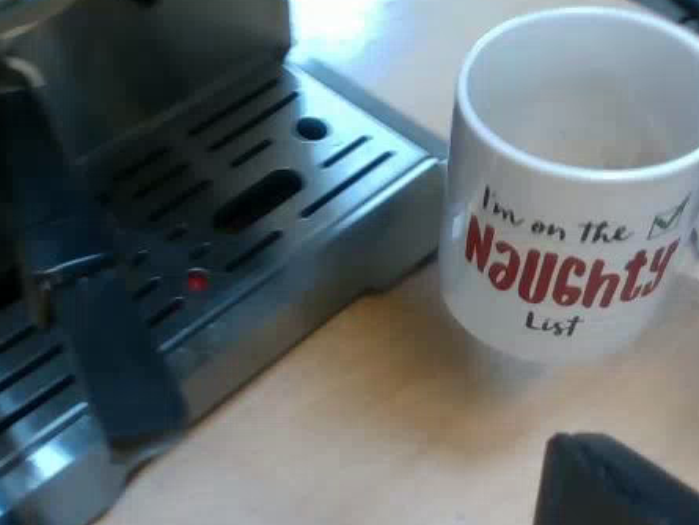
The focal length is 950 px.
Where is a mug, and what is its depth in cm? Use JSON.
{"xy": [575, 200], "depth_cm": 29.2}
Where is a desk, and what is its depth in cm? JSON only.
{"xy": [371, 436], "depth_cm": 43.2}
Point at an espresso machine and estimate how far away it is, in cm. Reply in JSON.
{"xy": [104, 43], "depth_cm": 42.4}
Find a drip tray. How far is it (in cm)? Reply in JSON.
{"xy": [340, 176], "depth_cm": 45.7}
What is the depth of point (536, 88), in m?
0.344
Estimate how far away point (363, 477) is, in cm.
41.9
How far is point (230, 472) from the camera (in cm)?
41.9
